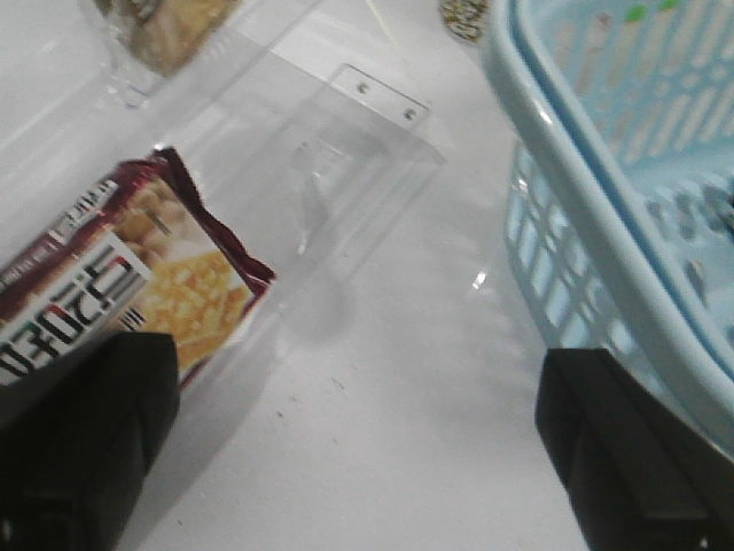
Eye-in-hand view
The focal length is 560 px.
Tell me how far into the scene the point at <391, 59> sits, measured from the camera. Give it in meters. 0.485 meters
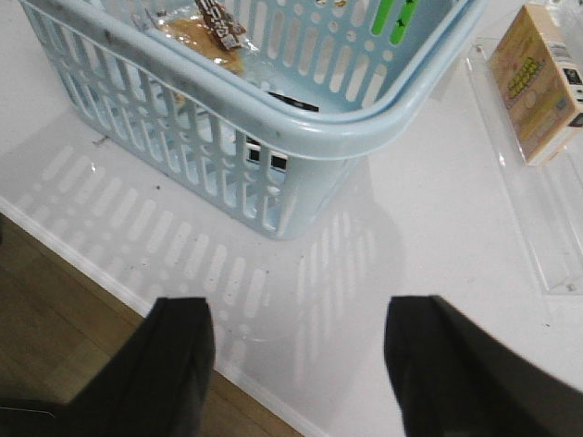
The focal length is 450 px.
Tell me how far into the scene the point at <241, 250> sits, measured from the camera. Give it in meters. 0.388 meters
